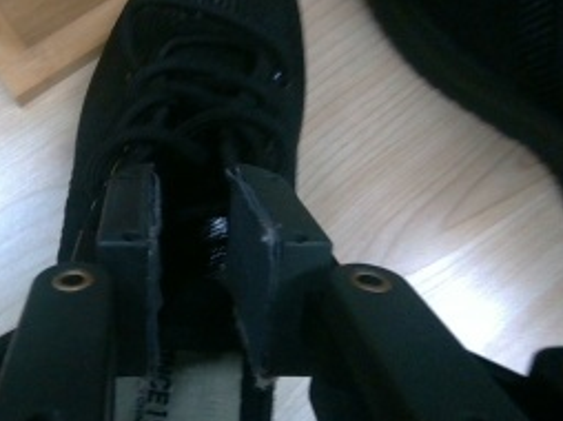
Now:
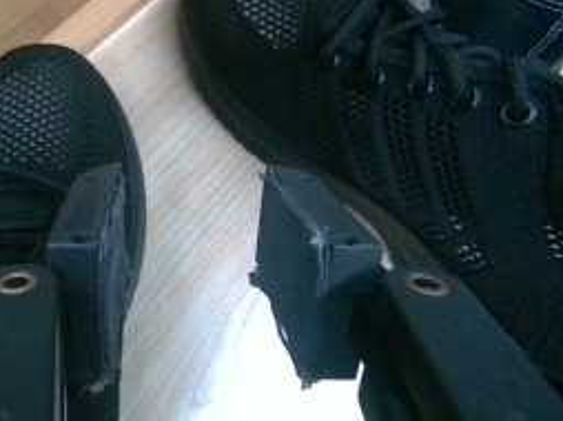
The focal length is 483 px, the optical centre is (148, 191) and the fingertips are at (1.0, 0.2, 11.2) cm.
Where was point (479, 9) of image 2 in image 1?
out of view
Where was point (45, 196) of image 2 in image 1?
[241, 48]
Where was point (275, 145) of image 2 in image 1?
[457, 63]
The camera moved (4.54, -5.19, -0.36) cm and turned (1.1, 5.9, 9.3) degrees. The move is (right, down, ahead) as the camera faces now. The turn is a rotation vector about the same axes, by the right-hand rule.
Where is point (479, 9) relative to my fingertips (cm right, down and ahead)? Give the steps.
In image 1: out of view, so can't triangulate
Depth ≈ 22.9 cm
Right of the camera ≈ 15.9 cm
Down from the camera ≈ -8.7 cm
Offset = (right, down, depth) − fingertips = (15.9, -8.7, 22.9) − (1.0, 0.2, 11.2) = (14.9, -8.9, 11.7) cm
Between the fingers? no
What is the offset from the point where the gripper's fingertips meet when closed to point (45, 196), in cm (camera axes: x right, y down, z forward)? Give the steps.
In image 1: (241, 48)
Lens distortion: small
Corrected for the turn = (241, 48) rotated by (-1.1, -5.9, -9.3) degrees = (167, 51)
Parallax in y = 51 − 196 = -145 px
Pixels from centre = 51 − 191 = -140 px
Depth = (focal length × move down − pixels from centre × move ahead) ÷ parallax = (483 × (-5.19) − (-140) × (-0.36)) ÷ (-145) = (-2506.77 − 50.4) ÷ (-145) = -2557.17 ÷ (-145) = 17.6 cm
Right of the camera = (x − centre x) × depth ÷ focal length = (45 − 148) × 17.6 ÷ 483 = -3.8 cm
Down from the camera = (y − centre y) × depth ÷ focal length = (196 − 191) × 17.6 ÷ 483 = 0.2 cm
Offset = (right, down, depth) − fingertips = (-3.8, 0.2, 17.6) − (1.0, 0.2, 11.2) = (-4.8, 0.0, 6.4) cm
Between the fingers? no
